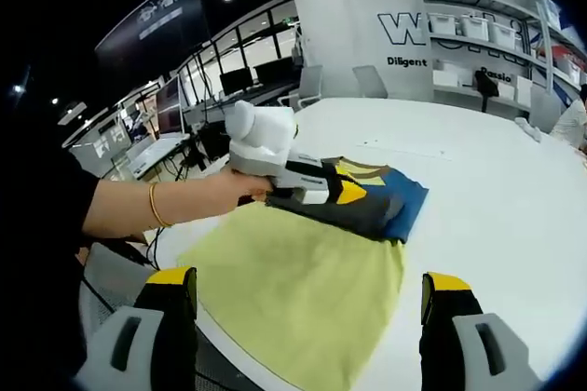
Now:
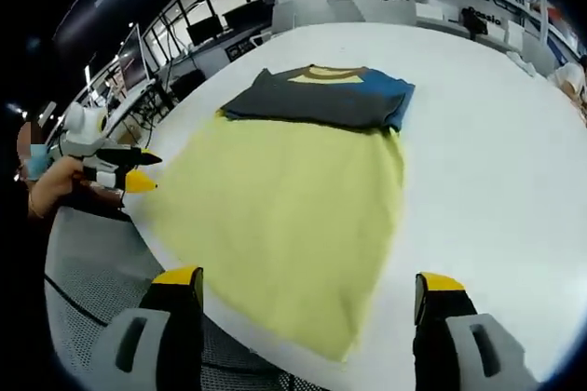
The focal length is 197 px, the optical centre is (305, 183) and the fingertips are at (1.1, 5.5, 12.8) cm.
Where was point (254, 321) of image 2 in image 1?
[272, 372]
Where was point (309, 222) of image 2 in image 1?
[325, 311]
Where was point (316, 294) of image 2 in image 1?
[324, 360]
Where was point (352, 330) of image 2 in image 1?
[346, 387]
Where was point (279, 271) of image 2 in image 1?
[298, 341]
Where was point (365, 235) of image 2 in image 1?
[367, 324]
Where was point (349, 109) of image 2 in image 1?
[369, 216]
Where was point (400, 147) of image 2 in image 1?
[403, 258]
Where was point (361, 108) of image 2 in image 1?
[378, 217]
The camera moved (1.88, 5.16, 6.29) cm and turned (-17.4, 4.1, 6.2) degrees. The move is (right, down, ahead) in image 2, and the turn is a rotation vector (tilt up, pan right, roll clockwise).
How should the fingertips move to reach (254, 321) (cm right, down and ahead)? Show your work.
Match in image 1: (272, 372)
Lens distortion: too large to triangulate
Depth by eye ≈ 13.3 cm
Right of the camera ≈ -4.3 cm
Down from the camera ≈ 11.7 cm
Offset = (right, down, depth) - fingertips = (-4.3, 11.7, 13.3) - (1.1, 5.5, 12.8) = (-5.4, 6.2, 0.5) cm
If I closed now, would that point be between the fingertips? no
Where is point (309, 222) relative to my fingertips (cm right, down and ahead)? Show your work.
Match in image 1: (325, 311)
Lens distortion: too large to triangulate
Depth by eye ≈ 17.8 cm
Right of the camera = (x - centre x) × depth / focal length = (309 - 305) × 17.8 / 197 = 0.4 cm
Down from the camera = (y - centre y) × depth / focal length = (222 - 183) × 17.8 / 197 = 3.5 cm
Offset = (right, down, depth) - fingertips = (0.4, 3.5, 17.8) - (1.1, 5.5, 12.8) = (-0.7, -2.0, 5.0) cm
If I closed now, would that point be between the fingertips? no
